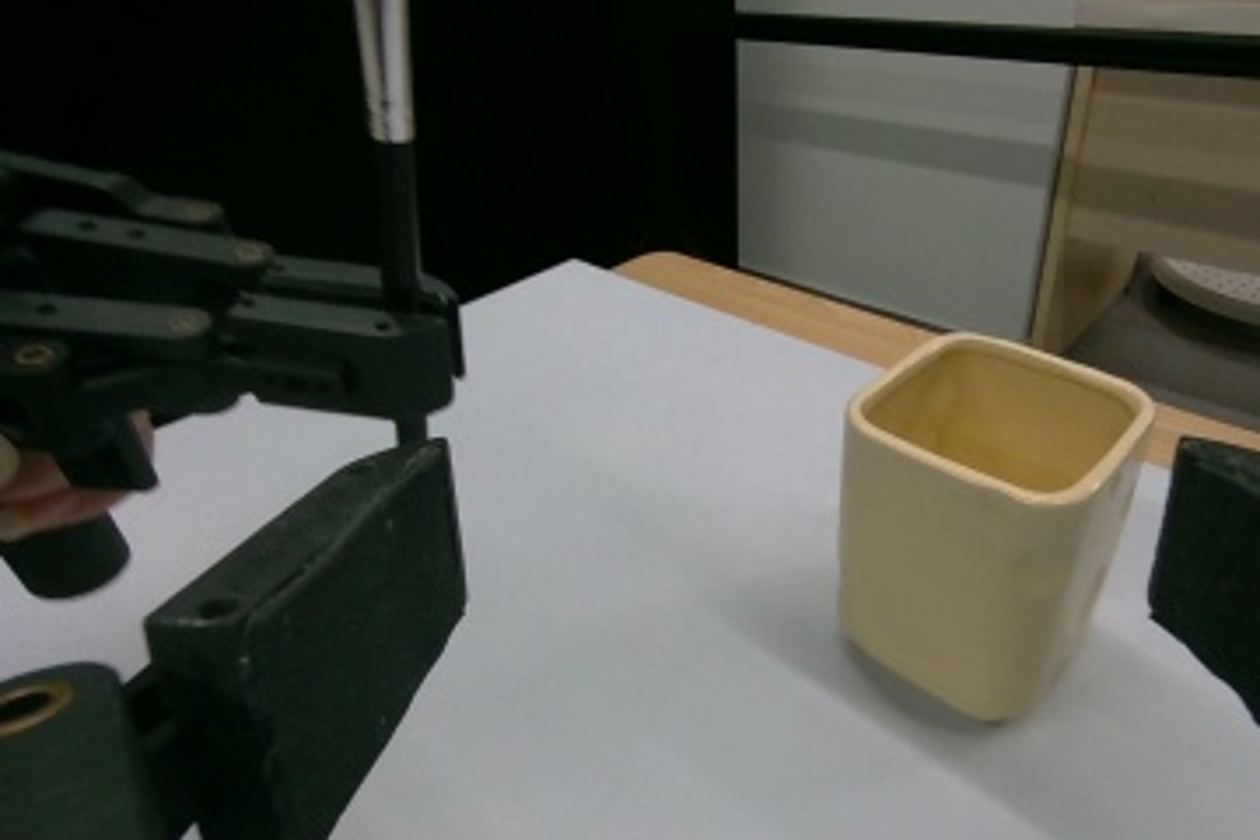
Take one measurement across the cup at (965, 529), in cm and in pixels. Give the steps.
Real span ~ 12.7 cm
Edges: (914, 683), (1026, 347)
Apparent span = sqrt((1026 - 914)**2 + (683 - 347)**2) = 354 px
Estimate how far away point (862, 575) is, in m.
0.268
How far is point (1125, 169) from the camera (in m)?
1.311
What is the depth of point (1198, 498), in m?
0.085
